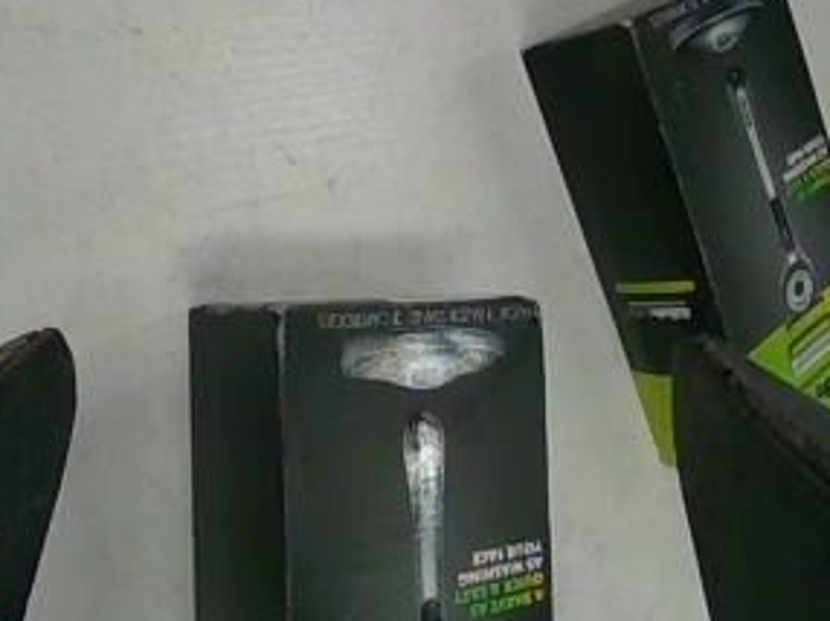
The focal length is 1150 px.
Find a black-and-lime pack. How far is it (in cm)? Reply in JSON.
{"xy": [372, 465], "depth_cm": 31.8}
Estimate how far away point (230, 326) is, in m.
0.325
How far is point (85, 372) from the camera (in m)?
0.327
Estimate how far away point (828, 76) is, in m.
0.560
